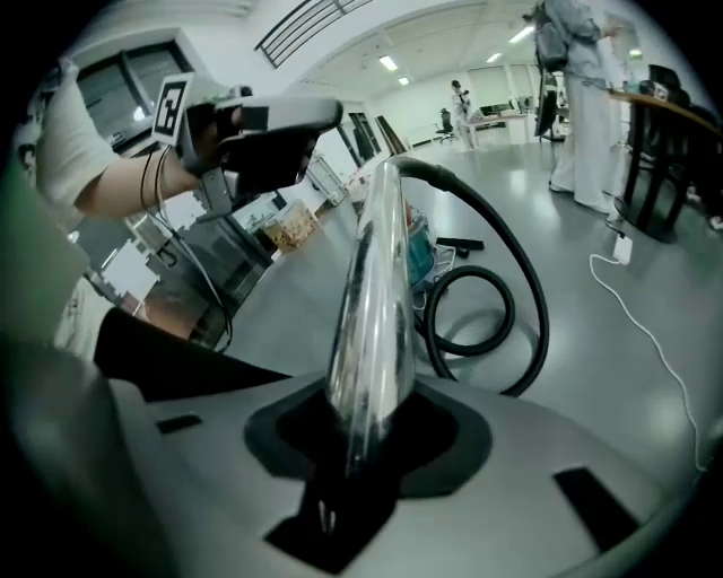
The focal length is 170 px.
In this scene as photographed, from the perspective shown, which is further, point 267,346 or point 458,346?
point 267,346

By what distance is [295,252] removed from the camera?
214.7 cm

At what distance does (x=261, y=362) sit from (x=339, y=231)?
1.49m

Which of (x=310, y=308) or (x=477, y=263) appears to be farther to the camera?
(x=310, y=308)

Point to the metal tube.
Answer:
[374,282]

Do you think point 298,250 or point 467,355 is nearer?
point 467,355

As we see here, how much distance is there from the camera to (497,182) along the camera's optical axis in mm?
1183

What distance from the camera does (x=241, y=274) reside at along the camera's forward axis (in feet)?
6.31

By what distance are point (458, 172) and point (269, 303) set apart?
8.435 ft

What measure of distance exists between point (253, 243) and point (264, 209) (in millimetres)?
626

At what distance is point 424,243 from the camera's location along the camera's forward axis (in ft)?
2.20

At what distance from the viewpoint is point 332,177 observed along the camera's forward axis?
2.88 m

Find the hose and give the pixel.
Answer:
(541, 307)

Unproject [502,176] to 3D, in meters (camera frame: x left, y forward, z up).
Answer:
(-1.285, 1.219, 1.052)

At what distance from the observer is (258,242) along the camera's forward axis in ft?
7.04

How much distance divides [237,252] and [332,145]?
3.08 m

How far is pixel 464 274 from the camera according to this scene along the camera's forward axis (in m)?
0.56

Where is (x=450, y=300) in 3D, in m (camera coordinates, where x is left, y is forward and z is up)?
(-0.364, 0.715, -0.067)

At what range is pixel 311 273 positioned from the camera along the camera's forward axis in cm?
150.1
